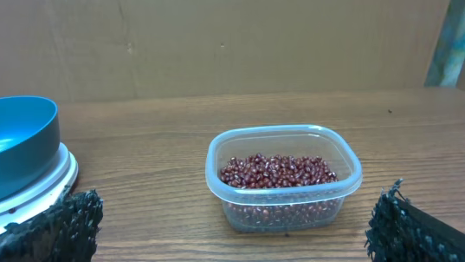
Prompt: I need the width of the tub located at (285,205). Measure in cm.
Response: I'd estimate 15.1 cm.

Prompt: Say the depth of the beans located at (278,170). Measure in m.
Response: Maybe 0.319 m.

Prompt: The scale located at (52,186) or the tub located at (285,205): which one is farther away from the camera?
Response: The scale, by depth.

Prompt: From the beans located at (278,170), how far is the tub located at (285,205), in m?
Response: About 0.067 m apart.

